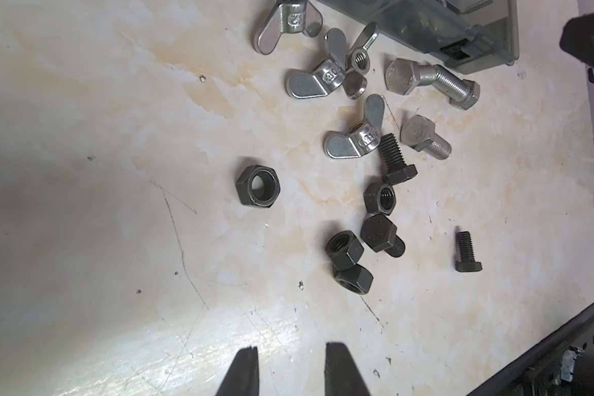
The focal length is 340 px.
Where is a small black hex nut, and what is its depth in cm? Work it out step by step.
Position in the image: (262, 195)
Opposite edges: (236, 186), (279, 186)
Size in pixels = 279 - 236 = 43 px
Actual size ≈ 2.4 cm
Distance = focal length · actual size / size in pixels = 340 · 2.4 / 43 = 19.0 cm
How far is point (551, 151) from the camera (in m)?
0.454
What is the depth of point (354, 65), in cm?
22.2
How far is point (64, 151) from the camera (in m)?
0.141
